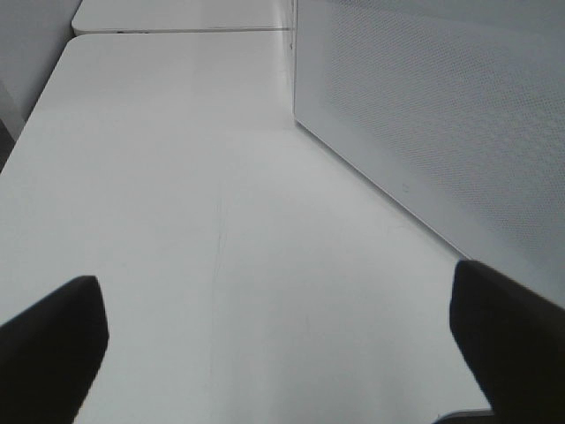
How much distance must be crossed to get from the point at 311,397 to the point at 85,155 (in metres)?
0.38

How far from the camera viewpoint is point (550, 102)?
0.28 metres

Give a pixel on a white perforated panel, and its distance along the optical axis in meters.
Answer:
[442, 123], 0.363 meters

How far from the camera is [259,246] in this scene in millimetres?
436

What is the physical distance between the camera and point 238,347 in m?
0.37

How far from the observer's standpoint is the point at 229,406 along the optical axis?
13.36 inches

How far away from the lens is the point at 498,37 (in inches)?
11.54

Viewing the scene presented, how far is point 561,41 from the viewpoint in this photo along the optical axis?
0.860 ft

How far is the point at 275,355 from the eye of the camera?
1.196 feet

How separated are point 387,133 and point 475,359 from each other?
1.093 ft

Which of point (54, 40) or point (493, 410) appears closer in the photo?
point (493, 410)

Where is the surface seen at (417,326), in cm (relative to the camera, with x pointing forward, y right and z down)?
(37.9, 11.8, 11.6)

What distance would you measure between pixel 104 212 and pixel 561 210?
0.42 metres

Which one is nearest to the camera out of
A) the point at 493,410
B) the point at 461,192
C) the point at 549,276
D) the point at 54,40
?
the point at 493,410

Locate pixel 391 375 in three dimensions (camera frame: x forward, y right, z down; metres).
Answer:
(0.352, 0.089, 0.147)

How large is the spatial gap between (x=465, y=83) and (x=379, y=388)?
24.4cm

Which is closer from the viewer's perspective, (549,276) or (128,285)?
(549,276)

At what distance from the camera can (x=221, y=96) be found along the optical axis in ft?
1.97
